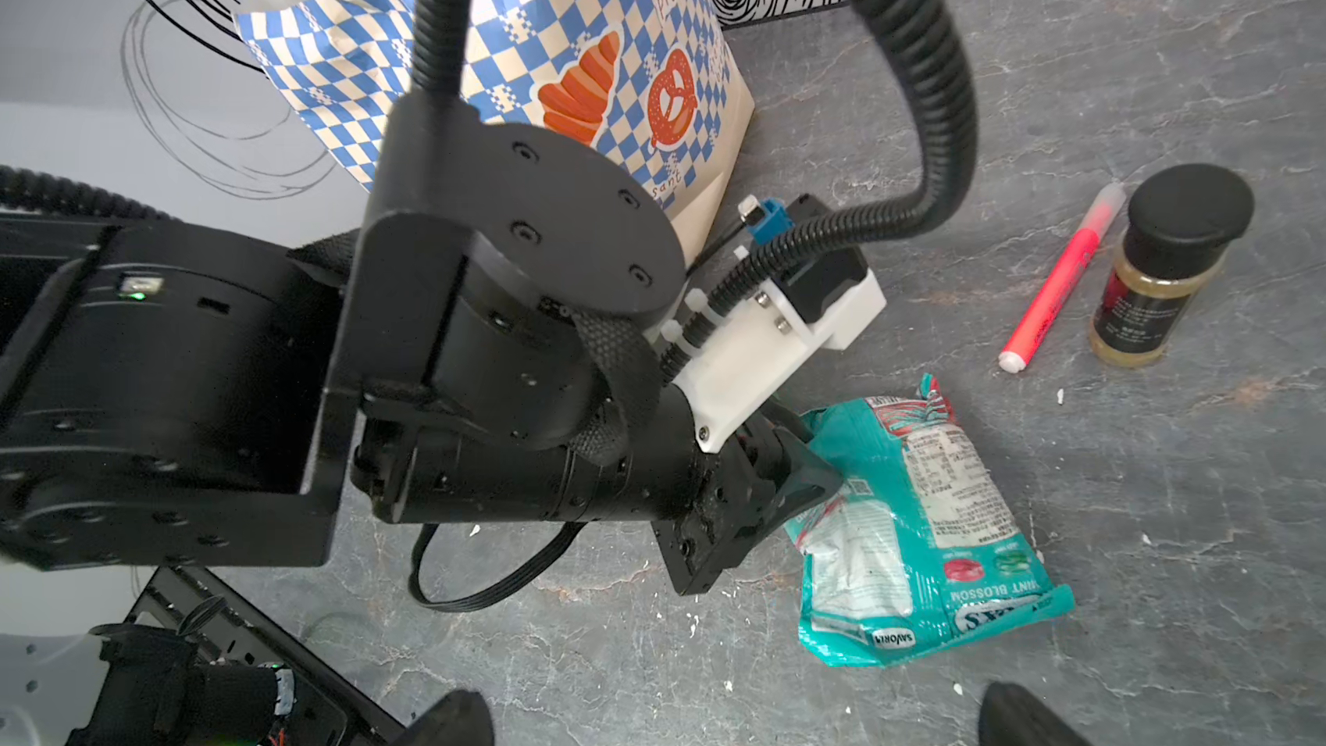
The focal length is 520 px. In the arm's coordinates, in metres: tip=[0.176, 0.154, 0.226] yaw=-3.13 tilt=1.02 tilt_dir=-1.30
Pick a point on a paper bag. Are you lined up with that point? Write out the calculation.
Paper bag: at (649, 45)
Where the gripper would land if it went straight down: (888, 713)
Error right in the image ≈ -0.060 m
Error up in the image ≈ 0.304 m
Image right, in the arm's axes = (cos(yaw), sin(yaw)) = (cos(-3.13), sin(-3.13)) = (-1.000, -0.012)
Image up, in the arm's axes = (-sin(yaw), cos(yaw)) = (0.012, -1.000)
Move = error right × image right + error up × image up = -0.060 × (-1.000, -0.012) + 0.304 × (0.012, -1.000) = (0.064, -0.303) m
Target = tip + move = (0.176, 0.154) + (0.064, -0.303) = (0.240, -0.149) m
Length of the move = √(0.064² + (-0.303)²) = 0.310 m
Lined up (within 0.02 m)? 0.310 ≥ 0.02, so no
